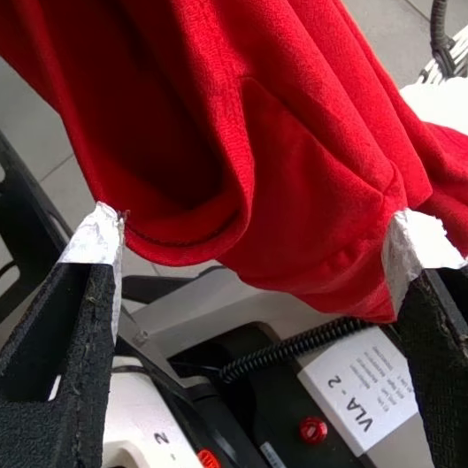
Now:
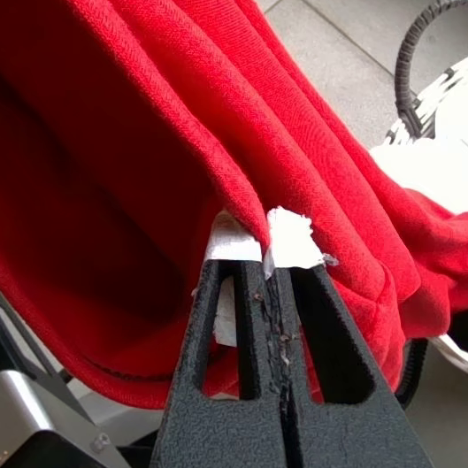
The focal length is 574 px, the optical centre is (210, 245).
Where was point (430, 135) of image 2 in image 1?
[462, 75]
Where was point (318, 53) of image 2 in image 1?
[361, 2]
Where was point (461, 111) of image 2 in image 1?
out of view
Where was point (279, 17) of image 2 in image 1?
out of view
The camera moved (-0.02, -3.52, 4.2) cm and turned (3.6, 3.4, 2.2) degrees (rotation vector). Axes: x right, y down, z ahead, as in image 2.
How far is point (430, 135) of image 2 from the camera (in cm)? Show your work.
Match in image 1: (462, 75)
Lens distortion: small
Without the rotation = (462, 75) rotated by (-3.6, -3.4, -2.2) degrees = (413, 109)
Disparity in y = 109 − 135 = -26 px
Pixels from centre = 109 − 245 = -136 px
Depth = (focal length × move down − pixels from centre × move ahead) / disparity = (574 × (-3.52) − (-136) × 4.2) / (-26) = (-2020.48 − (-571.2)) / (-26) = -1449.28 / (-26) = 55.7 cm
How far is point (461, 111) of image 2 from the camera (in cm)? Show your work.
Match in image 1: out of view, so can't triangulate
Depth ≈ 52.2 cm
